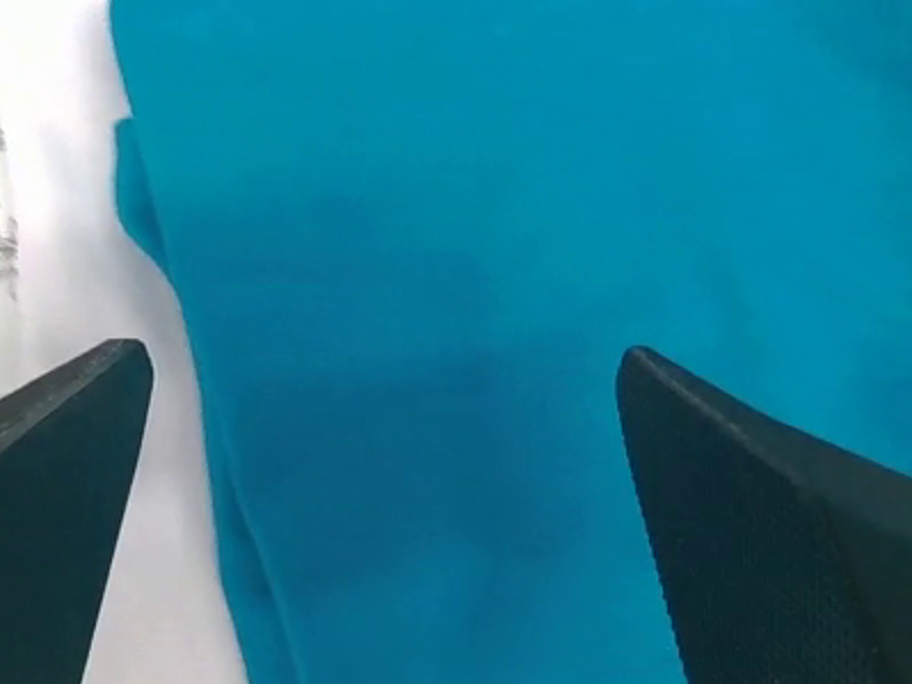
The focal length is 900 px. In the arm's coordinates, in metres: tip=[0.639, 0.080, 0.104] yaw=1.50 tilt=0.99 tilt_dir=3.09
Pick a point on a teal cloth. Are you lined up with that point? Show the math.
Teal cloth: pixel (648, 92)
Spot straight below the gripper: (389, 360)
Offset right in the picture ≈ 0.065 m
Offset up in the picture ≈ 0.068 m
Picture right, in the arm's axes = (cos(yaw), sin(yaw)) = (cos(1.50), sin(1.50)) = (0.071, 0.997)
Picture up, in the arm's axes = (-sin(yaw), cos(yaw)) = (-0.997, 0.071)
Move = offset right * picture right + offset up * picture up = 0.065 * (0.071, 0.997) + 0.068 * (-0.997, 0.071) = (-0.063, 0.070) m
Goal = tip + move = (0.639, 0.080) + (-0.063, 0.070) = (0.576, 0.150) m
Length of the move = sqrt((-0.063)^2 + 0.070^2) = 0.094 m
Lined up (within 0.02 m)? 0.094 >= 0.02, so no
